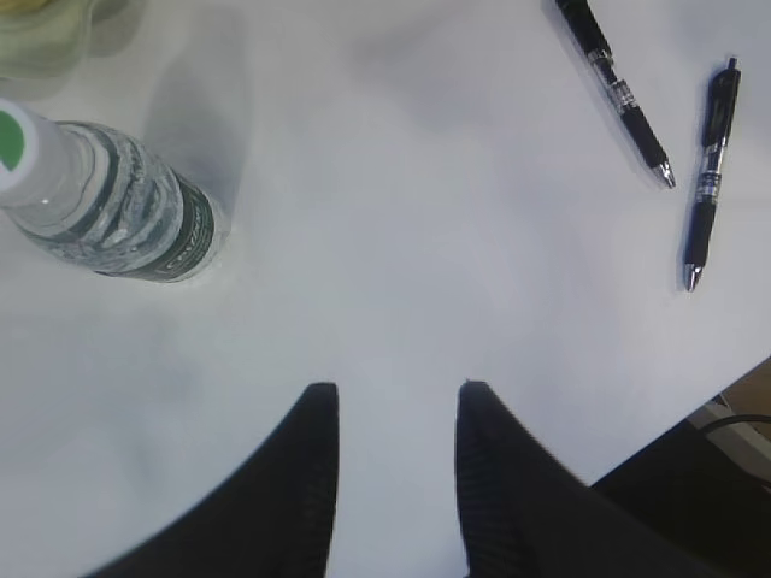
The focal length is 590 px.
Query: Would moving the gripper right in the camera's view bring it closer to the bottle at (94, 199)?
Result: No
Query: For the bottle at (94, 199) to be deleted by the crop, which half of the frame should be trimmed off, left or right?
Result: Left
